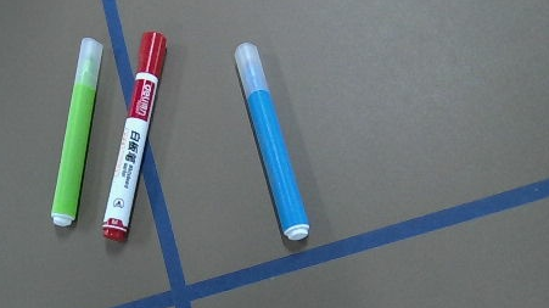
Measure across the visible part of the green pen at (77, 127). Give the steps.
True size ≈ 13.4 cm
Edge pixels: (61, 226), (93, 40)
Apparent size = √((93 − 61)² + (226 − 40)²) = 189 px
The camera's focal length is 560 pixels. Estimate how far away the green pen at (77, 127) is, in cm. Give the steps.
Depth = focal length × true size ÷ apparent size = 560 × 13.4 ÷ 189 = 39.7 cm
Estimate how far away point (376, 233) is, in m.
0.33
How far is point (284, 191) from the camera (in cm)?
33.5
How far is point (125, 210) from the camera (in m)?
0.36
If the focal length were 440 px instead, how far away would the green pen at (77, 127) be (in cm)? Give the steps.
Depth = focal length × true size ÷ apparent size = 440 × 13.4 ÷ 189 = 31.2 cm
